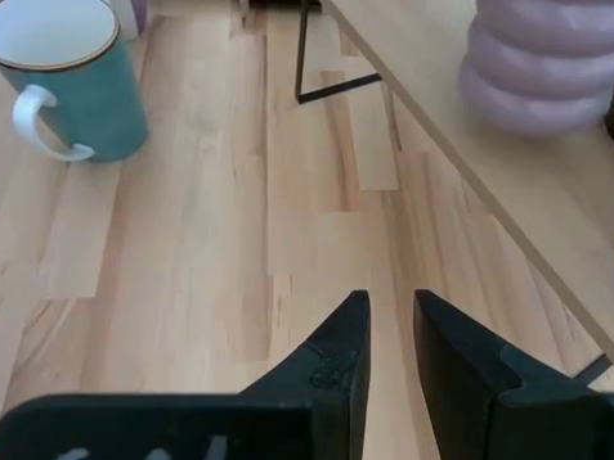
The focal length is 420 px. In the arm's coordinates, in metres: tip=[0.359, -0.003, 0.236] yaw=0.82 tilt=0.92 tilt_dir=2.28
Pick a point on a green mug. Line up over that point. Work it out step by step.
Green mug: at (54, 46)
Going straight down, the gripper lands at: (324, 425)
Gap right in the image ≈ -0.220 m
Gap up in the image ≈ 0.239 m
Image right, in the arm's axes = (cos(yaw), sin(yaw)) = (cos(0.82), sin(0.82)) = (0.682, 0.731)
Image up, in the arm's axes = (-sin(yaw), cos(yaw)) = (-0.731, 0.682)
Move = gap right × image right + gap up × image up = -0.220 × (0.682, 0.731) + 0.239 × (-0.731, 0.682) = (-0.325, 0.002) m
Target = tip + move = (0.359, -0.003) + (-0.325, 0.002) = (0.034, -0.001) m
Distance to move = √((-0.325)² + 0.002²) = 0.325 m
Lined up before moving (within 0.02 m)? 0.325 ≥ 0.02, so no
